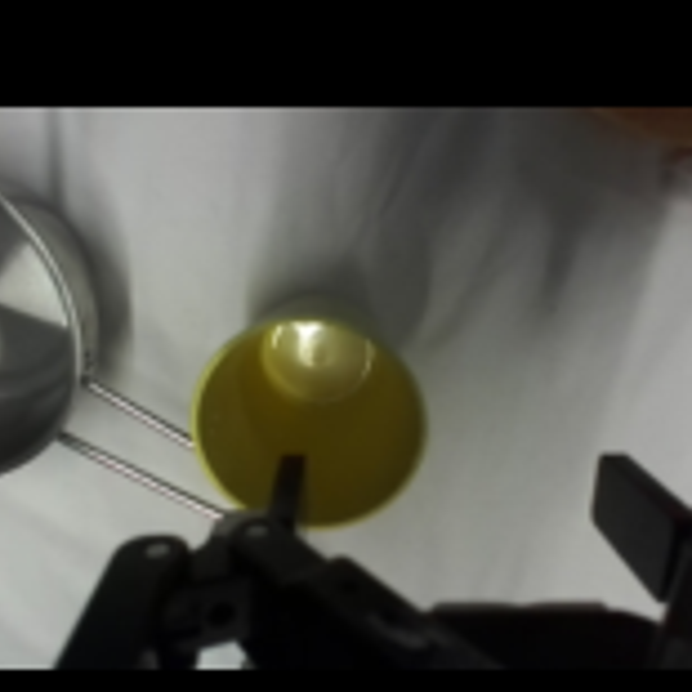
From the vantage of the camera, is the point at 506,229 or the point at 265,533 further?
the point at 506,229

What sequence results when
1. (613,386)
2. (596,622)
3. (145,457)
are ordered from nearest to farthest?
(596,622) < (613,386) < (145,457)

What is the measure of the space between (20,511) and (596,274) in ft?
1.033

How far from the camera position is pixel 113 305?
0.255 metres

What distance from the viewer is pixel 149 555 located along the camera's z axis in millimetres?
97

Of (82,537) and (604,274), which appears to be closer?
(604,274)

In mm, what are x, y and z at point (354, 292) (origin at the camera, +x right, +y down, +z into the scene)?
(4, -24, 248)

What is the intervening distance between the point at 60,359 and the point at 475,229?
20.2 centimetres

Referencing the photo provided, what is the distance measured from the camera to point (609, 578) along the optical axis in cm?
28.3

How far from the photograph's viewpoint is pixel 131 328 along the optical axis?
0.258 m

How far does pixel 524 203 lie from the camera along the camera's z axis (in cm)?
23.4

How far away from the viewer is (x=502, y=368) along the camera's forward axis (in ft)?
0.833

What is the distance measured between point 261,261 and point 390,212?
0.200ft

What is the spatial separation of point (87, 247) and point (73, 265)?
2.6 centimetres

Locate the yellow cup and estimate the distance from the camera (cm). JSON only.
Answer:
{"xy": [310, 421], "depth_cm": 25.1}

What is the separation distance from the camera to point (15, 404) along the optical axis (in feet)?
0.858

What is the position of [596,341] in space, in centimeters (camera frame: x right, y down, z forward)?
(11.6, -0.2, 24.8)

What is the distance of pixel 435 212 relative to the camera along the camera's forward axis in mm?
237
